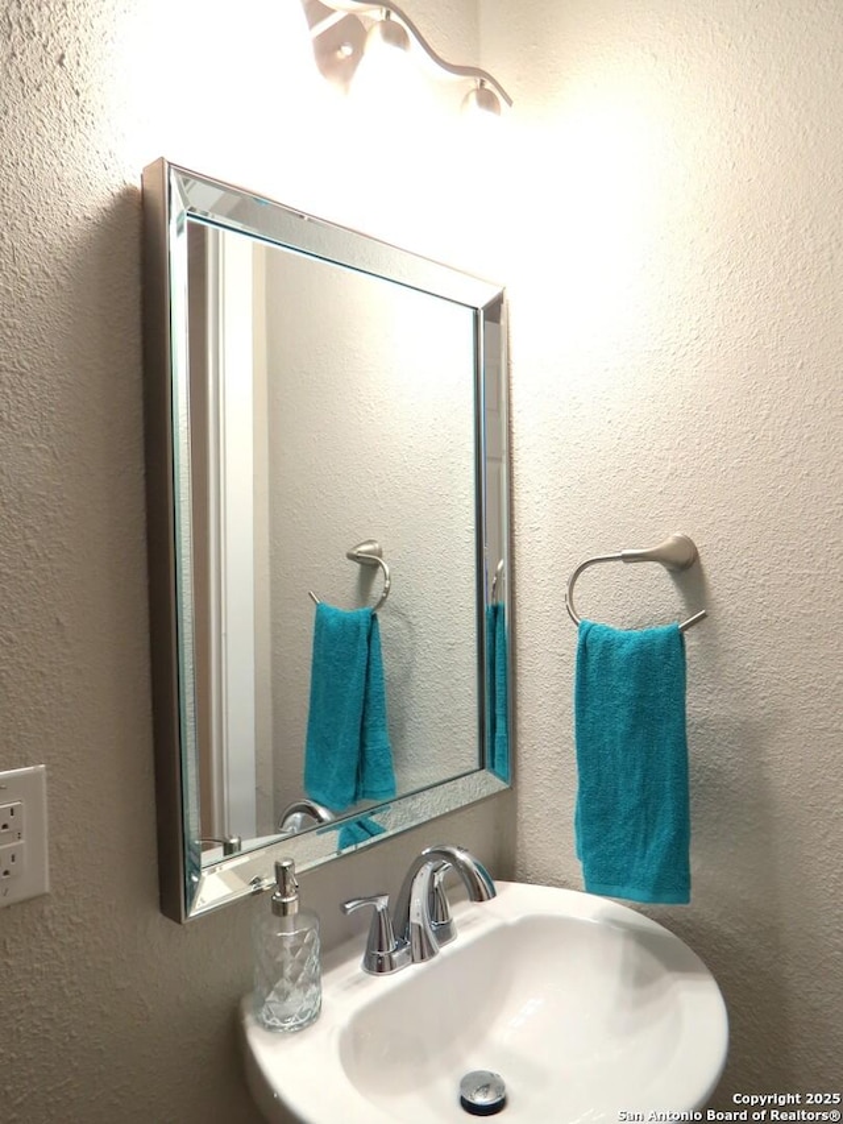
<question>The chrome towel ring at x=660, y=554, the silver mirror frame: bigger?</question>
<answer>silver mirror frame</answer>
<question>Can u tell how long the teal towel at x=632, y=763 is
Give it in centimeters.</question>
<answer>33</answer>
<question>Measure the sink basin for me, longest side. Give it in centimeters.</question>
<answer>56</answer>
